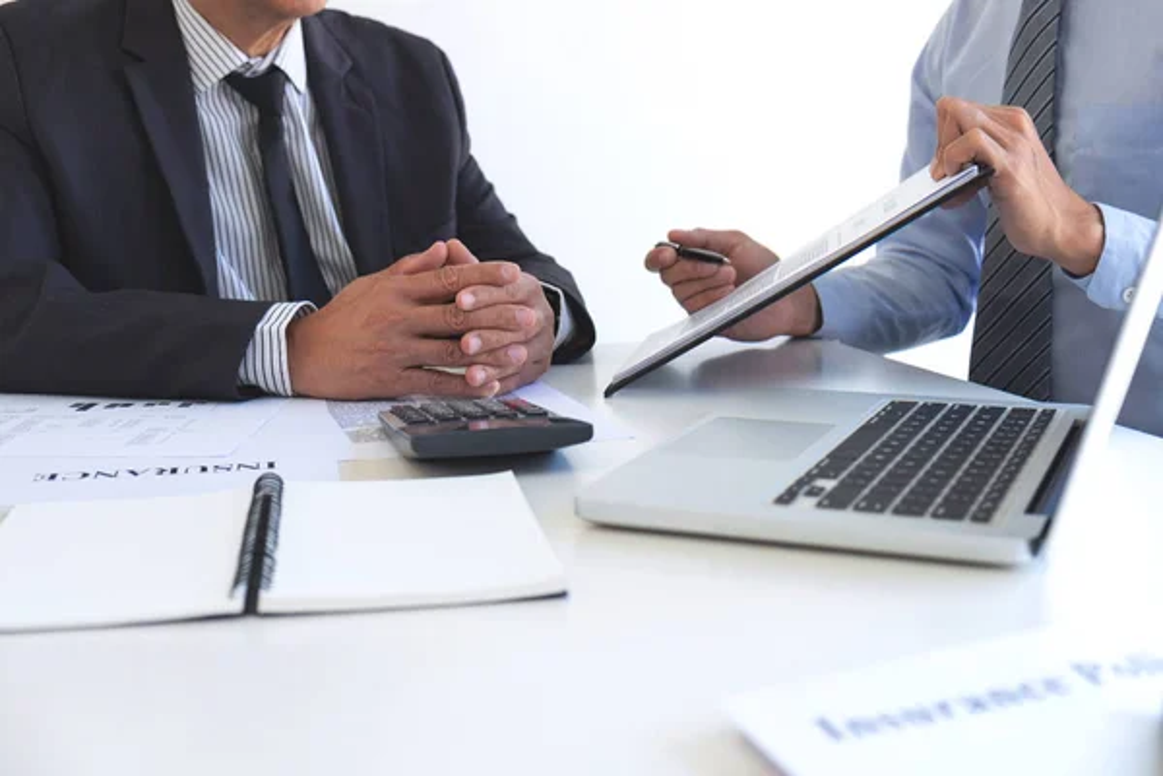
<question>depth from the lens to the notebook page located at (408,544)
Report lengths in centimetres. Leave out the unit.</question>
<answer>116</answer>
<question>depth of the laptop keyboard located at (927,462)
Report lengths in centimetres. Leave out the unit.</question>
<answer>125</answer>
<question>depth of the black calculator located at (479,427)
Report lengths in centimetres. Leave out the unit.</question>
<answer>136</answer>
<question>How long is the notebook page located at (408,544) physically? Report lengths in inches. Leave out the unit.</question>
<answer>7</answer>
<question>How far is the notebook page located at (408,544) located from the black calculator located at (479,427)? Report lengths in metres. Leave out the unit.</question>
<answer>0.22</answer>
